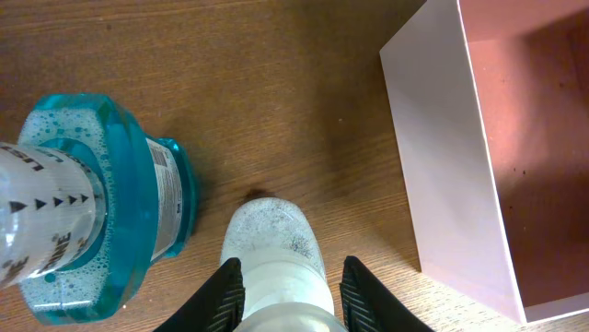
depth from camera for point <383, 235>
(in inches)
9.5 inches from the camera.
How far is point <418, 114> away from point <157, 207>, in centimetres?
17.6 centimetres
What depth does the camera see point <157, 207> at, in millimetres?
About 121 millimetres.
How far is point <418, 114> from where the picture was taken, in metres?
Looks like 0.210 metres.
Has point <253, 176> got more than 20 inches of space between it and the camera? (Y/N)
N
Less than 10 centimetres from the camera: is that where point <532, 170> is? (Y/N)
N
